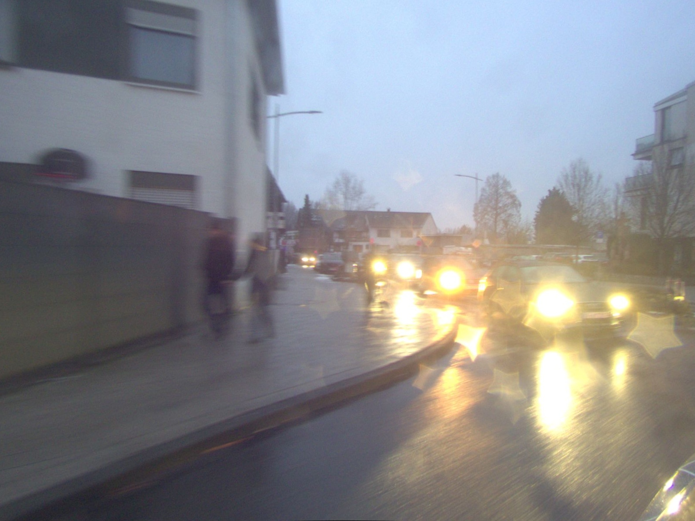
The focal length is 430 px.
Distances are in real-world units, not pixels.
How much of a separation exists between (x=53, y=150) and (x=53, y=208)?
13.3 feet

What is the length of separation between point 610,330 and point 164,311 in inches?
306

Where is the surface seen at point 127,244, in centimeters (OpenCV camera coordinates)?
(-289, -20, 568)

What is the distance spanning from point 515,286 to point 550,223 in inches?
1025

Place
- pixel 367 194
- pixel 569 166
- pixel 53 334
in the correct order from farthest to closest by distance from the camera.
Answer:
pixel 569 166
pixel 367 194
pixel 53 334

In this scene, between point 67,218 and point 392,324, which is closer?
point 67,218

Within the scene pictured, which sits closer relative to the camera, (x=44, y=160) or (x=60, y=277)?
(x=60, y=277)

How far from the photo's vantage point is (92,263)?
16.7 feet

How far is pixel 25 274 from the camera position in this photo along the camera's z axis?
4.27 meters

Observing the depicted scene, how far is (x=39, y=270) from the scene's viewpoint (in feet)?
14.5

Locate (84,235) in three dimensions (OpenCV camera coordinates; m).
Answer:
(-3.02, -0.28, 4.94)

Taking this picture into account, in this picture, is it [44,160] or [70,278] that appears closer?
[70,278]

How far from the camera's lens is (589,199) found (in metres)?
32.6

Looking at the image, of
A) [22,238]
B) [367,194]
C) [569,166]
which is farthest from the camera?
[569,166]

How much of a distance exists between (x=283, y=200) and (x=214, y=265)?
31102 mm

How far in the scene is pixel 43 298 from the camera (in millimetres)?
4469

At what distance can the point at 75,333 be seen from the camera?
492cm

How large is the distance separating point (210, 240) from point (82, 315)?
6.84 ft

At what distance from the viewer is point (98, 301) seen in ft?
17.0

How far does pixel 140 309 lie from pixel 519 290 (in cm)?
750

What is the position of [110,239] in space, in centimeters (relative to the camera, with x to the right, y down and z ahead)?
(-296, -26, 538)

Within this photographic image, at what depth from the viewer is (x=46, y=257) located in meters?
4.52

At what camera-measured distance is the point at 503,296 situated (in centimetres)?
1027
